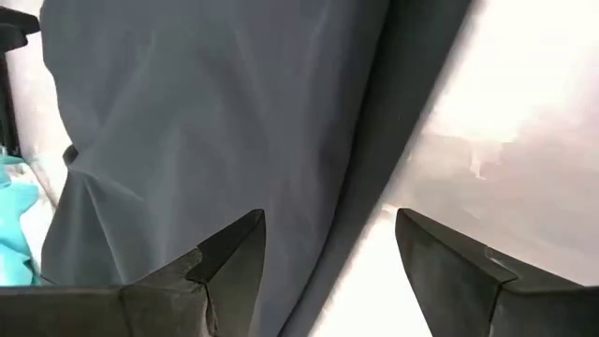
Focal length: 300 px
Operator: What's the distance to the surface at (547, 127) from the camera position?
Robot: 9.1 cm
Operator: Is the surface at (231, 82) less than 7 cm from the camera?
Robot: Nope
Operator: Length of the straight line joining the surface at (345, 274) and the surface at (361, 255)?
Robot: 1.5 cm
